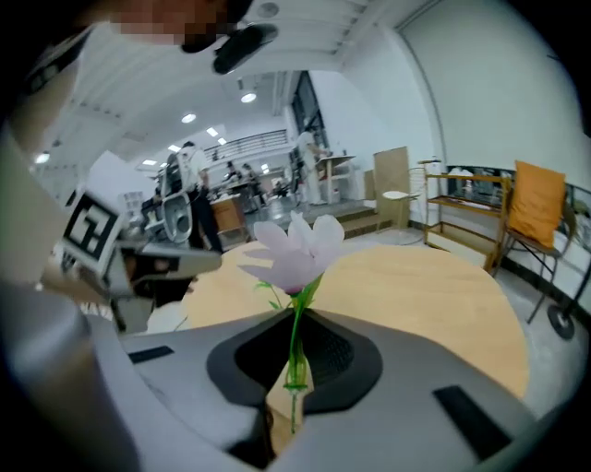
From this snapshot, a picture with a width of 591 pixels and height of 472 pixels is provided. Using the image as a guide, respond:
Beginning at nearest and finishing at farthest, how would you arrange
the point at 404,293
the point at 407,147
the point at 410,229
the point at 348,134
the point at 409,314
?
the point at 409,314
the point at 404,293
the point at 407,147
the point at 410,229
the point at 348,134

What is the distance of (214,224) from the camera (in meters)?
1.49

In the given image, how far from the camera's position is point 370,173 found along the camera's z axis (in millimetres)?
1934

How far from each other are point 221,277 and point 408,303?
551 mm

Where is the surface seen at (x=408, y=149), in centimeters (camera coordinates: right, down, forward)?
(125.3, -104.7, 117.3)

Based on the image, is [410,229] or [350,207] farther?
[350,207]

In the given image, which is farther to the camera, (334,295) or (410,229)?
(410,229)

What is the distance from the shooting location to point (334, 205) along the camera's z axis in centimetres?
219.9

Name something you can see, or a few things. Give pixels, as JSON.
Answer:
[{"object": "flower", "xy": [298, 246]}, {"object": "thin green stem", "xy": [294, 360]}]

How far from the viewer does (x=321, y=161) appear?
2.06 meters

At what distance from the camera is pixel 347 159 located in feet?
6.68

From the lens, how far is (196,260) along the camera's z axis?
5.78 inches

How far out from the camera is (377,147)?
1612 mm

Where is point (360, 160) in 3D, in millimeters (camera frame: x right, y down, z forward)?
(1051, -1373, 2069)

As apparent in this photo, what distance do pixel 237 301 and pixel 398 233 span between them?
69.35 inches

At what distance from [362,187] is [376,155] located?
0.61m

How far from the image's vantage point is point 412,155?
1.16 metres

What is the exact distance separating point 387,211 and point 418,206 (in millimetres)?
468
